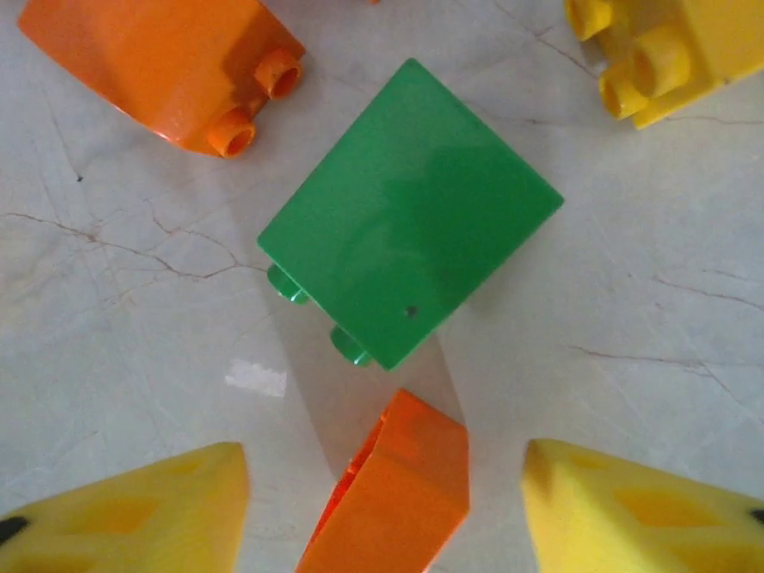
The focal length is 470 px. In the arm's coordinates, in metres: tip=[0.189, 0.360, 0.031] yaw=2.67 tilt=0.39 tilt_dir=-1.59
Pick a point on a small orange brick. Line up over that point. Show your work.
Small orange brick: pixel (394, 507)
Spot straight below the gripper: (383, 464)
Error right in the picture: about 0.004 m
Error up in the picture: about -0.003 m
Picture right, in the arm's axes = (cos(yaw), sin(yaw)) = (cos(2.67), sin(2.67)) = (-0.891, 0.454)
Picture up, in the arm's axes = (-sin(yaw), cos(yaw)) = (-0.454, -0.891)
Move = error right * picture right + error up * picture up = 0.004 * (-0.891, 0.454) + (-0.003) * (-0.454, -0.891) = (-0.002, 0.004) m
Target = tip + move = (0.189, 0.360) + (-0.002, 0.004) = (0.187, 0.364) m
Distance to move = sqrt((-0.002)^2 + 0.004^2) = 0.004 m
Lined up already (within 0.02 m)? 0.004 < 0.02, so yes
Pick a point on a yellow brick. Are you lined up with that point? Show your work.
Yellow brick: pixel (669, 54)
Spot straight below the gripper: (383, 464)
Error right in the picture: about 0.045 m
Error up in the picture: about 0.071 m
Picture right, in the arm's axes = (cos(yaw), sin(yaw)) = (cos(2.67), sin(2.67)) = (-0.891, 0.454)
Picture up, in the arm's axes = (-sin(yaw), cos(yaw)) = (-0.454, -0.891)
Move = error right * picture right + error up * picture up = 0.045 * (-0.891, 0.454) + 0.071 * (-0.454, -0.891) = (-0.072, -0.043) m
Target = tip + move = (0.189, 0.360) + (-0.072, -0.043) = (0.117, 0.317) m
Distance to move = sqrt((-0.072)^2 + (-0.043)^2) = 0.084 m
Lined up (within 0.02 m)? 0.084 >= 0.02, so no
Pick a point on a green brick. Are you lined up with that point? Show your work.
Green brick: pixel (412, 215)
Spot straight below the gripper: (383, 464)
Error right in the picture: about 0.006 m
Error up in the picture: about 0.049 m
Picture right, in the arm's axes = (cos(yaw), sin(yaw)) = (cos(2.67), sin(2.67)) = (-0.891, 0.454)
Picture up, in the arm's axes = (-sin(yaw), cos(yaw)) = (-0.454, -0.891)
Move = error right * picture right + error up * picture up = 0.006 * (-0.891, 0.454) + 0.049 * (-0.454, -0.891) = (-0.028, -0.041) m
Target = tip + move = (0.189, 0.360) + (-0.028, -0.041) = (0.161, 0.319) m
Distance to move = sqrt((-0.028)^2 + (-0.041)^2) = 0.050 m
Lined up (within 0.02 m)? 0.050 >= 0.02, so no
